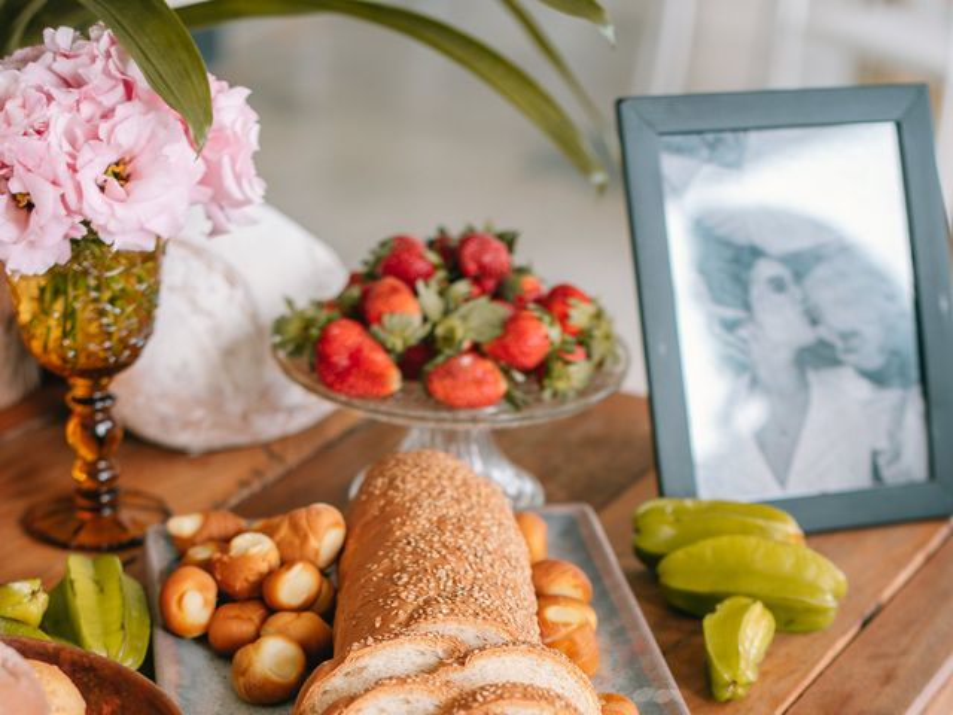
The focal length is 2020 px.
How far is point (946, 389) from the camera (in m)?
1.194
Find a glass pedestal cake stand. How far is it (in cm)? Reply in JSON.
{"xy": [469, 423], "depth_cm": 111.9}
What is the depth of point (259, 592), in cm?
100.9
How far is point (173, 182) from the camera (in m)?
1.000
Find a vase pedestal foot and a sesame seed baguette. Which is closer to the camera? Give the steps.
Vase pedestal foot: pixel (94, 525), depth ≈ 113.3 cm
Sesame seed baguette: pixel (434, 557), depth ≈ 96.4 cm
Depths: 96.4 < 113.3
Closer to the camera: sesame seed baguette
